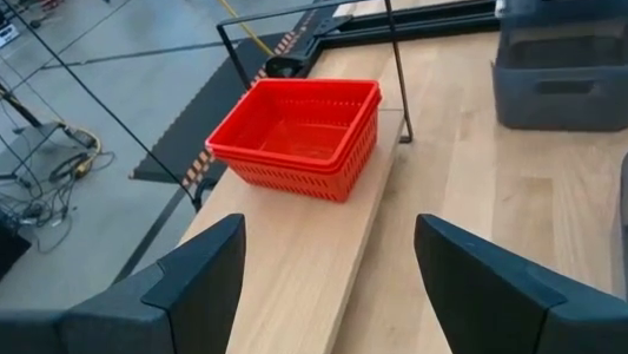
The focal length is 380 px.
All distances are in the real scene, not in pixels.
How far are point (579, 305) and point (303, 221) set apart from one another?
323 millimetres

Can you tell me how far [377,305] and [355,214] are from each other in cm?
8.4

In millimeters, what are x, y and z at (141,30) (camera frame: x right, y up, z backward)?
(-2058, 1752, -4402)

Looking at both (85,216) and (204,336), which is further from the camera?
(85,216)

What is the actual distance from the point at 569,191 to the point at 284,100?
316 mm

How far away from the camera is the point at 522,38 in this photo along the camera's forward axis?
530mm

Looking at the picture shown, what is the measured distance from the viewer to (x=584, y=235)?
336 millimetres

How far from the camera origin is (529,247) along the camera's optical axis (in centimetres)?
34.4

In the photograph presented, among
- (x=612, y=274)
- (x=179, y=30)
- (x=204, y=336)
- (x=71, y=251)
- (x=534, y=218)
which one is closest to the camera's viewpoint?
(x=204, y=336)

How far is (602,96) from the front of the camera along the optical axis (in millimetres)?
365

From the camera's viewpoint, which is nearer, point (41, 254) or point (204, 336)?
point (204, 336)

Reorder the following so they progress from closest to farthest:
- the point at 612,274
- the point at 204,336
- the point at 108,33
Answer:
the point at 204,336, the point at 612,274, the point at 108,33

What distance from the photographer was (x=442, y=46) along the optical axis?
598 mm

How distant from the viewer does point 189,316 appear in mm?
65

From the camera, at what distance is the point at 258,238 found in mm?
383

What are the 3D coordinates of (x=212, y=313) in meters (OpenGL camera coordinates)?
(-0.021, -0.028, -0.077)

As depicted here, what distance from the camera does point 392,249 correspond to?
382 mm

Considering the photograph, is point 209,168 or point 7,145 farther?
point 7,145

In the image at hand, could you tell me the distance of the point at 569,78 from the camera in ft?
1.186

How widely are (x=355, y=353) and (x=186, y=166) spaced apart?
6.726 ft

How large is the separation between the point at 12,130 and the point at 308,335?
3.996 m

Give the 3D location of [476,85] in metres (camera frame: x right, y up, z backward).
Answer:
(0.216, 0.122, -0.512)

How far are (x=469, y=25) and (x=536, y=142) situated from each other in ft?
0.858
